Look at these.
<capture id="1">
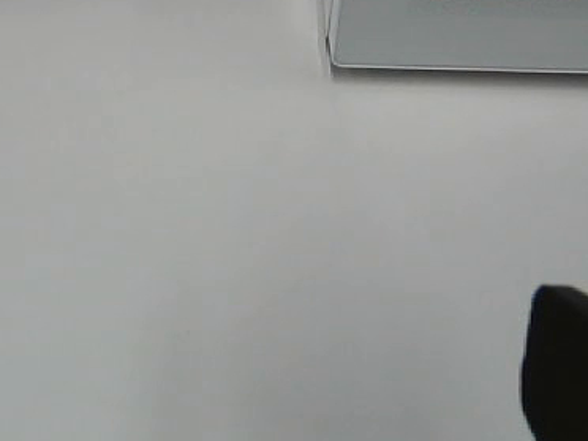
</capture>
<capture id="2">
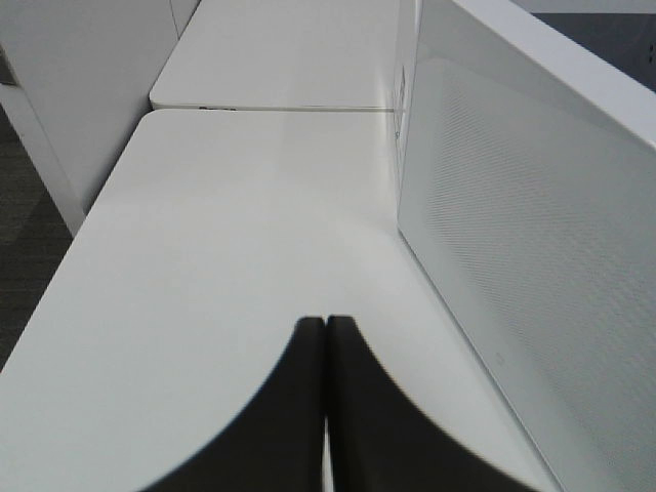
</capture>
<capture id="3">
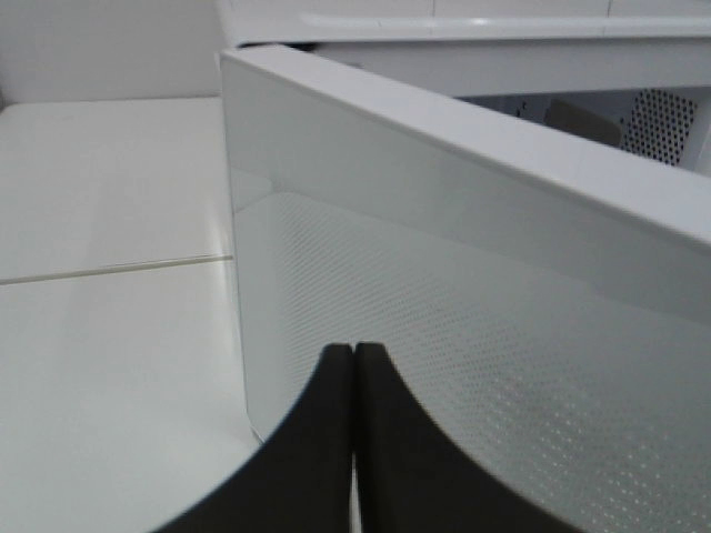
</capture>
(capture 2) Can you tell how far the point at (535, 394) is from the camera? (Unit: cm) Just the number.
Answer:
33.6
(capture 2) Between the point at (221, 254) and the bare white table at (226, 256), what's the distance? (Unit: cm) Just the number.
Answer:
0.5
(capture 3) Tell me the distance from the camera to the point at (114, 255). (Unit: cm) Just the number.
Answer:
54.6
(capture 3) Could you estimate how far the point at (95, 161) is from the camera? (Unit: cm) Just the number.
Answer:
74.2
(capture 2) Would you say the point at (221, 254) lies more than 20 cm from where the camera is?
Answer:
yes
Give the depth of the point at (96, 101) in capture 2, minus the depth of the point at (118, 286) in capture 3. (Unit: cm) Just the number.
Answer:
8.4
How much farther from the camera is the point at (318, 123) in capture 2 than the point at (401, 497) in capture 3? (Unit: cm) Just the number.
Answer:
56.5
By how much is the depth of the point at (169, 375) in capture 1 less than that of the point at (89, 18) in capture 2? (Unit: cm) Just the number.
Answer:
18.3
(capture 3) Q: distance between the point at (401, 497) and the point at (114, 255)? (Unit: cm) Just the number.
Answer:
53.9
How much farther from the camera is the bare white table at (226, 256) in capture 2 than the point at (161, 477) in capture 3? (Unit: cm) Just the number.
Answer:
15.5
